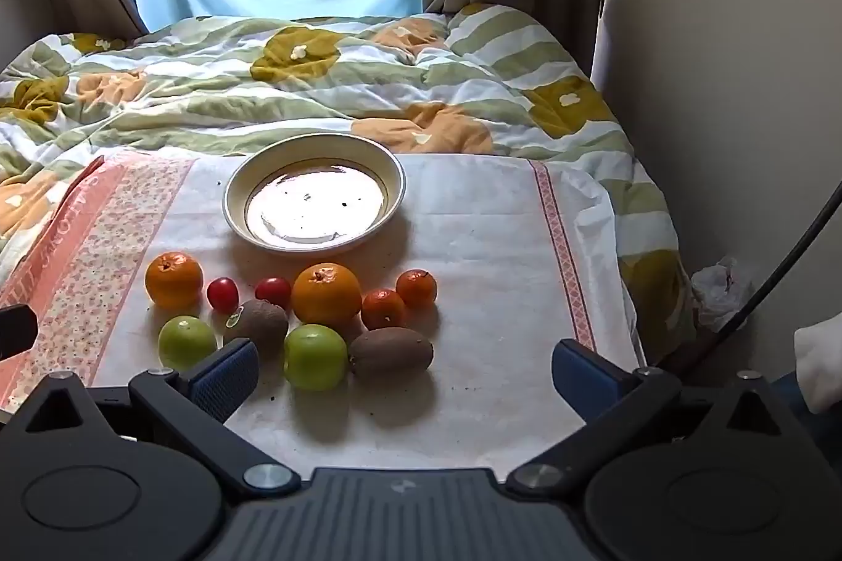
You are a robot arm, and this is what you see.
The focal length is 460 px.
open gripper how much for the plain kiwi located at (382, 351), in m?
~0.037 m.

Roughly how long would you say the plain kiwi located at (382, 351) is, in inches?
~2.6 in.

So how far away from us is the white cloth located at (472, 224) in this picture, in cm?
~49.6 cm.

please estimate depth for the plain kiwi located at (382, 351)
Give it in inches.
~13.8 in.

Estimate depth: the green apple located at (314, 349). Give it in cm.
~33.9 cm.

